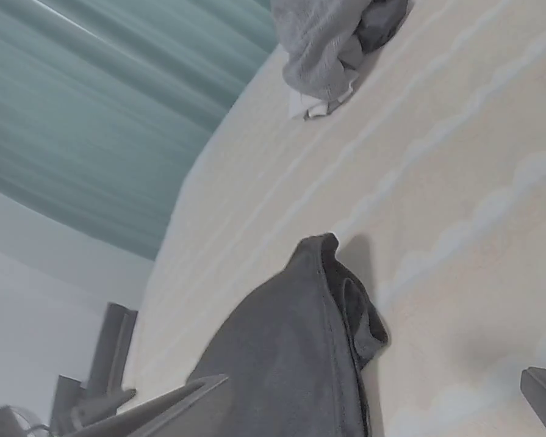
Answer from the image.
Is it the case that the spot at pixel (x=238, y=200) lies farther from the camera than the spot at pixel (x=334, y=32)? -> Yep.
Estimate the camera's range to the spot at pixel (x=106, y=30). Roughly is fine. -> Around 1.4 m.
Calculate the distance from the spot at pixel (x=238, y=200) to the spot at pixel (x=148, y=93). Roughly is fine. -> Around 1.5 m.
